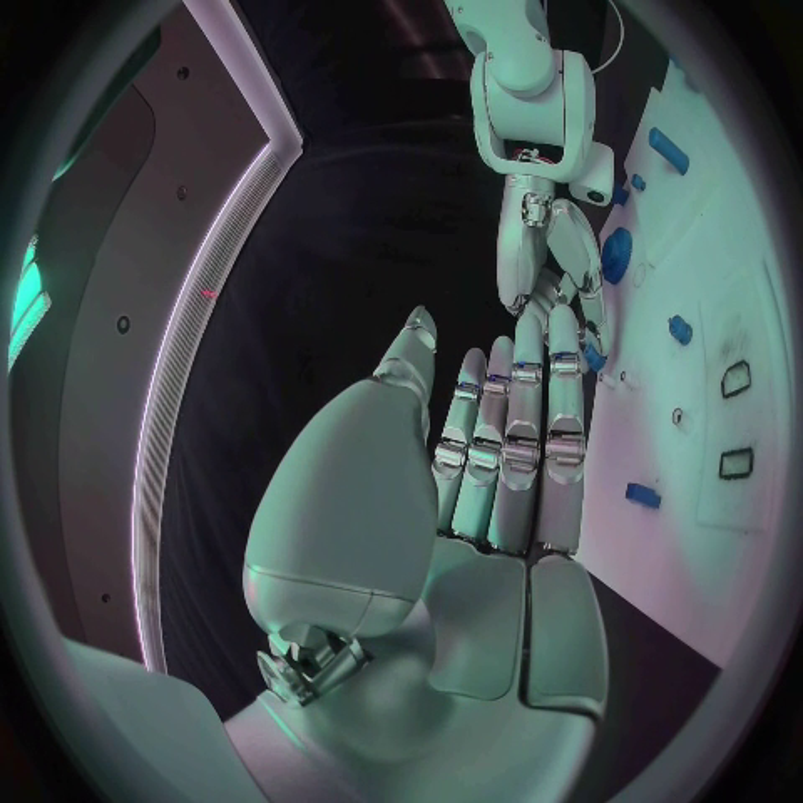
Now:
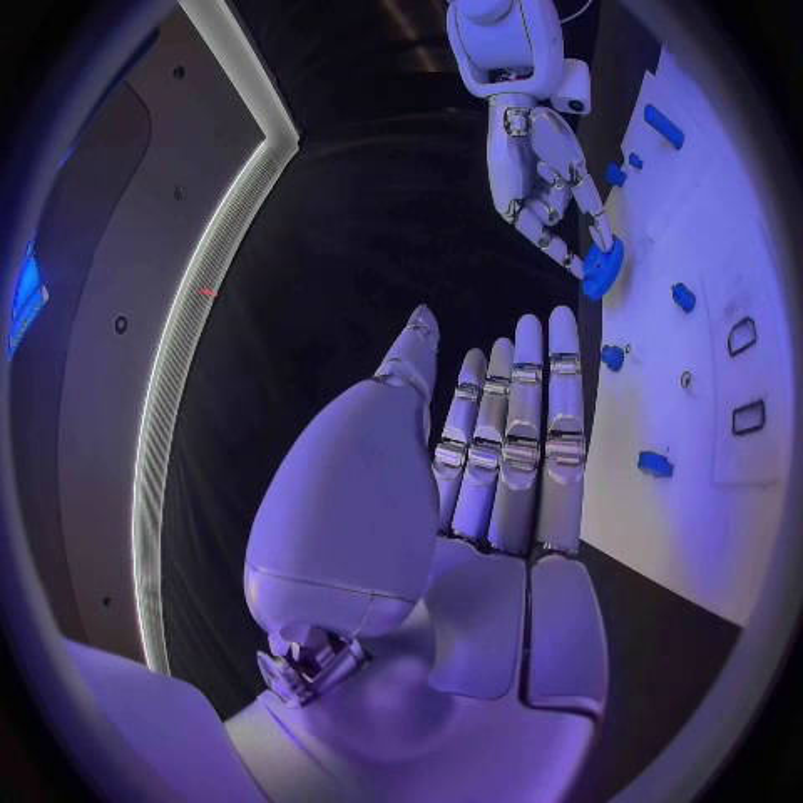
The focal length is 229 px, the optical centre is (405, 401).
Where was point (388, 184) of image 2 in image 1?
[390, 191]
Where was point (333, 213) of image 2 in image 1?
[335, 218]
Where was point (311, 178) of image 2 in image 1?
[314, 181]
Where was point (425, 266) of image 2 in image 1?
[426, 275]
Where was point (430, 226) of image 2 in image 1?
[431, 234]
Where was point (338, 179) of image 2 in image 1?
[341, 184]
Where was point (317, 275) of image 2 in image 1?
[317, 280]
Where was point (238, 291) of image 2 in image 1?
[240, 294]
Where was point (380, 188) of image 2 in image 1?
[382, 194]
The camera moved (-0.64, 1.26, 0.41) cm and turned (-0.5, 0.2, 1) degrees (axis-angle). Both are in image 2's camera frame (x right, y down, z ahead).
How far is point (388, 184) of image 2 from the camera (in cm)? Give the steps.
Same point in image 1: (390, 191)
Lens distortion: too large to triangulate
Depth: about 71.6 cm
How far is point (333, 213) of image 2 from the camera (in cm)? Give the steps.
Same point in image 1: (335, 218)
Lens distortion: too large to triangulate
Depth: about 76.0 cm
